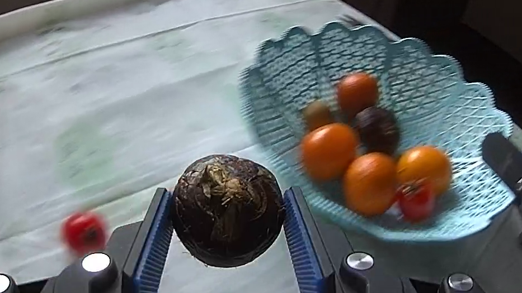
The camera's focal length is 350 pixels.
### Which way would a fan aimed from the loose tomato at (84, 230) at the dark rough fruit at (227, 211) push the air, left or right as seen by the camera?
right

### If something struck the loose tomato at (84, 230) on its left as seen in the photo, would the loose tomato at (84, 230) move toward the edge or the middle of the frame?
the middle

